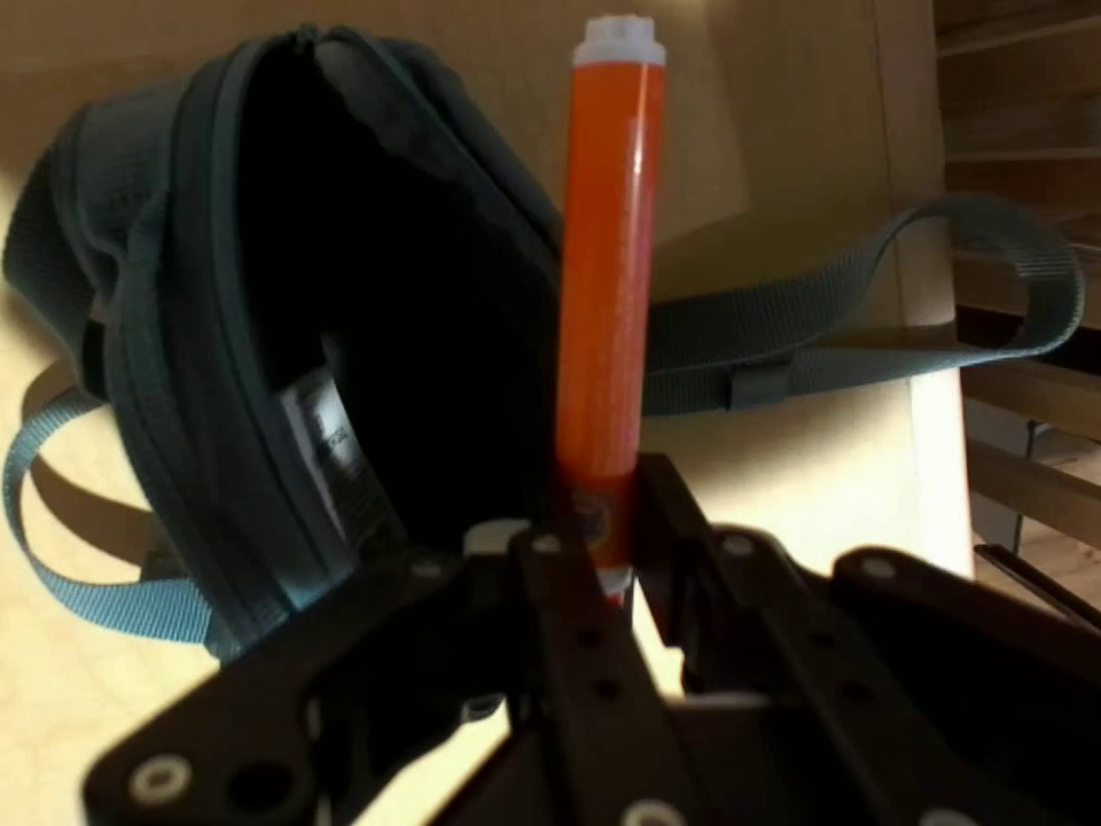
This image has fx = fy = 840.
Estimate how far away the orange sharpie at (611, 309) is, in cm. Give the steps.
Real span ~ 1.5 cm
Edges: (561, 306), (647, 312)
Span in pixels = sqrt((647 - 561)**2 + (312 - 306)**2) = 86 px
Depth = focal length * real span / span in pixels = 840 * 1.5 / 86 = 14.7 cm
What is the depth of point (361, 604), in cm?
11.1
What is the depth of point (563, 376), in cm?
15.5
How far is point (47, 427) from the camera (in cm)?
30.3
